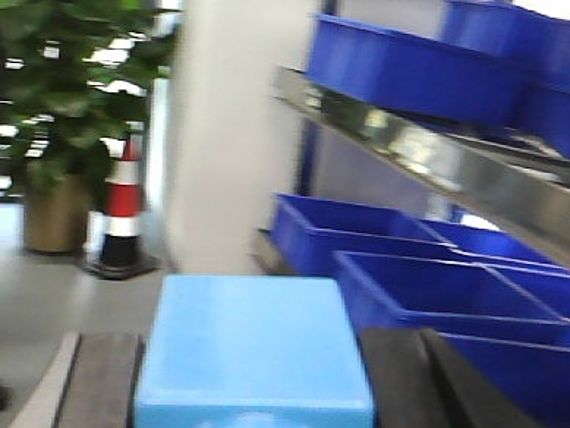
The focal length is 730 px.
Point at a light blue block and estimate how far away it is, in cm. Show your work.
Pixel: (254, 405)
Endpoints: (135, 419), (371, 419)
Size in the image = 371 - 135 = 236 px
Physical size: about 2.9 cm
Depth = focal length * physical size / size in the image = 730 * 2.9 / 236 = 9.0 cm
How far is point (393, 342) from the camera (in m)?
0.105
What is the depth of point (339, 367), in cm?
9.7
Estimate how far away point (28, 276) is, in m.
2.914
